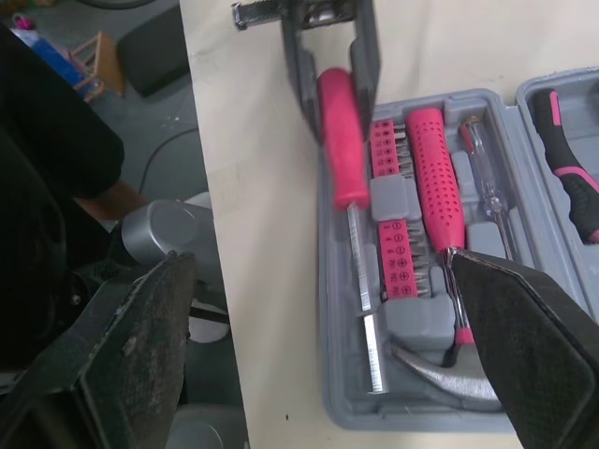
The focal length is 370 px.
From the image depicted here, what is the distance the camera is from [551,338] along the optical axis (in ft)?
0.20

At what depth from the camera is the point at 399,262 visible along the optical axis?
0.20 meters

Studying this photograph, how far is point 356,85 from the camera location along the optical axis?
20.4 cm

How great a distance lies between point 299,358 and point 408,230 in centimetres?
10.0

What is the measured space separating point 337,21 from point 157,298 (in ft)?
0.63

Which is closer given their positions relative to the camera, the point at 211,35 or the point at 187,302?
the point at 187,302

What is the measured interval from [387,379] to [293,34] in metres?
0.19

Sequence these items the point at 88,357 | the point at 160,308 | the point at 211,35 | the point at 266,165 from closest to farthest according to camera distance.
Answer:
1. the point at 88,357
2. the point at 160,308
3. the point at 266,165
4. the point at 211,35

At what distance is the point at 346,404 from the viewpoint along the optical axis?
7.15 inches

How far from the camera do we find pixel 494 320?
79 mm

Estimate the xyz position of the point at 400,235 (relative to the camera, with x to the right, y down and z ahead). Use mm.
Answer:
(58, 5, 209)

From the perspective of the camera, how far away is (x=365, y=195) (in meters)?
0.20

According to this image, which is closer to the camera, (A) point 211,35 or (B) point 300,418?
(B) point 300,418

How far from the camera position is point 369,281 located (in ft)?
0.68

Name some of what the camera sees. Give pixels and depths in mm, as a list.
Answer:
- pink driver (432,172): 219 mm

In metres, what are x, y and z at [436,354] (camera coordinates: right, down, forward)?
(0.073, 0.068, 0.193)

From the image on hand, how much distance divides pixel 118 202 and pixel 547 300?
3.090ft

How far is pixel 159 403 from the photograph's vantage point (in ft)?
0.23
